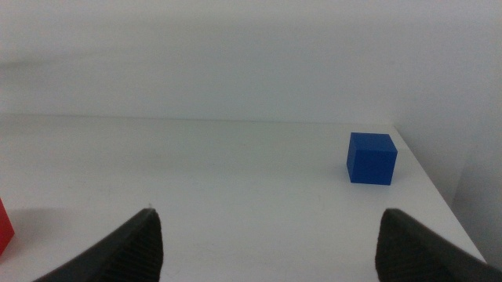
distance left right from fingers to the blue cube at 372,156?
14.6 cm right
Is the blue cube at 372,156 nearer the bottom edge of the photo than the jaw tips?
no
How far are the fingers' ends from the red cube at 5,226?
34.9 cm
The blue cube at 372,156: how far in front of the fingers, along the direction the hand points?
31.7 cm
